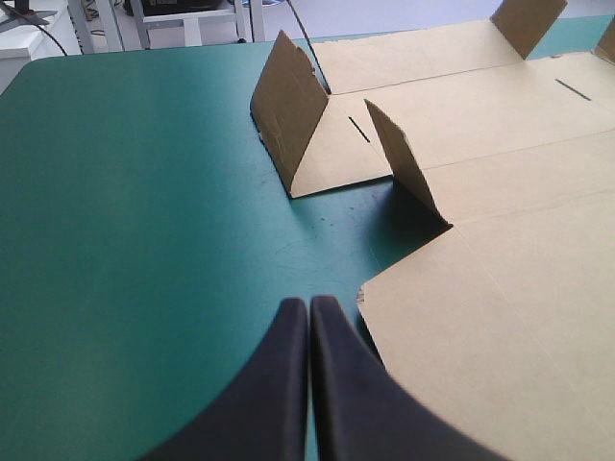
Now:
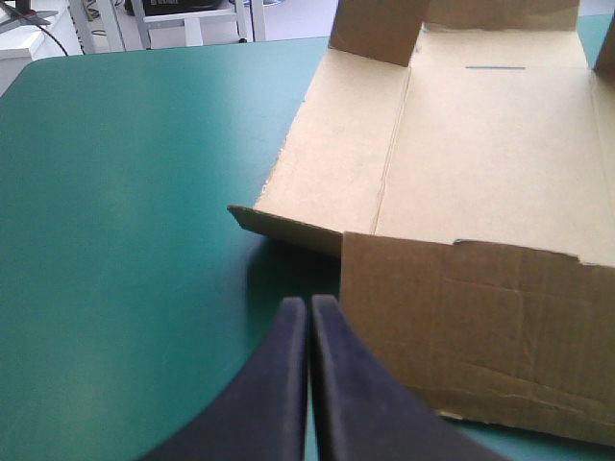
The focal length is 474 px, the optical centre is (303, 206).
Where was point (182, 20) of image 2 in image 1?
[181, 20]
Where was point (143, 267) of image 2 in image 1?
[143, 266]
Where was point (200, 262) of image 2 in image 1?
[200, 261]
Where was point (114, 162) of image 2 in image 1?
[114, 162]
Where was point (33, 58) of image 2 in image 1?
[31, 57]
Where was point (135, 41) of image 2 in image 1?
[134, 41]
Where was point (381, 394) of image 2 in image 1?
on the gripper
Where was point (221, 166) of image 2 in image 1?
[221, 165]
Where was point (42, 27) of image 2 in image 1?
[41, 27]
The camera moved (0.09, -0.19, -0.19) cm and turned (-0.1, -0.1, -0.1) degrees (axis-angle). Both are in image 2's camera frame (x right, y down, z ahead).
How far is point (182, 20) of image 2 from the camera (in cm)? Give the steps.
Match in image 1: (181, 20)
Lens distortion: small
Corrected for the turn = (181, 20) rotated by (0.1, 0.1, 0.1) degrees = (182, 19)
Disparity in y = 19 - 20 = -1 px, too small to triangulate
Estimated depth ≈ 155.4 cm
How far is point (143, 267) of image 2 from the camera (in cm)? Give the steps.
Match in image 1: (143, 266)
Lens distortion: small
Corrected for the turn = (143, 266) rotated by (0.1, 0.1, 0.1) degrees = (144, 265)
Disparity in y = 265 - 267 = -2 px, too small to triangulate
Estimated depth ≈ 37.2 cm
